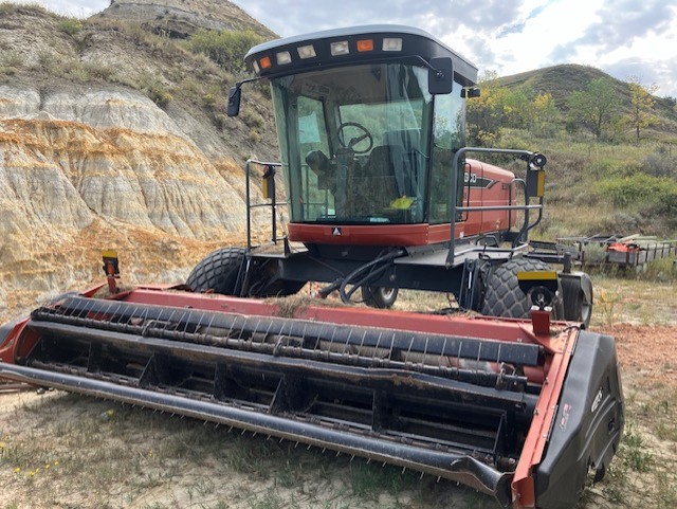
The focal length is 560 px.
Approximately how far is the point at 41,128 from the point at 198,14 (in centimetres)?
3053

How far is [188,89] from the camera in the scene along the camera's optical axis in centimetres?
1786

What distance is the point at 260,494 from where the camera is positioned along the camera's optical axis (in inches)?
119

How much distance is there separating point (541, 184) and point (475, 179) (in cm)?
144

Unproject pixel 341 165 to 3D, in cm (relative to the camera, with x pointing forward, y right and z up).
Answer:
(470, 2, 75)

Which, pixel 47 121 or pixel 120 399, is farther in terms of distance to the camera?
pixel 47 121

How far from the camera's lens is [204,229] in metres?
13.0

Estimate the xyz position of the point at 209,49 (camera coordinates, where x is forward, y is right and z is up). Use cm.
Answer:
(2517, -581, 927)

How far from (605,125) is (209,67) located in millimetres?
37501

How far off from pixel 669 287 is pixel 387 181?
905cm

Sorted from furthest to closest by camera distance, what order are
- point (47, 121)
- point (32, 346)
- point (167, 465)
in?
point (47, 121)
point (32, 346)
point (167, 465)

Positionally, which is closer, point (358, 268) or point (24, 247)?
point (358, 268)

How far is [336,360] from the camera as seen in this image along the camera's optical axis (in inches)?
120

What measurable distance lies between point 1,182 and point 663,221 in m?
21.3

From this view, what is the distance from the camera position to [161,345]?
3.54 metres

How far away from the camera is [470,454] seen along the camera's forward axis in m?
2.70

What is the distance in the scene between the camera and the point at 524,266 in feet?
14.2

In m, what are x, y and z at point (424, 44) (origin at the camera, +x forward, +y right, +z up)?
(4.21, 0.65, 1.58)

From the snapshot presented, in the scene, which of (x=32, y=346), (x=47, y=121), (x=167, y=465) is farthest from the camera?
(x=47, y=121)

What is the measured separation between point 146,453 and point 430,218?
9.07 feet

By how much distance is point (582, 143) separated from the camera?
3766cm

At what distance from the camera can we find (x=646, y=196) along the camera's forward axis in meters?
22.8

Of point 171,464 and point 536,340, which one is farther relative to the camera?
point 171,464
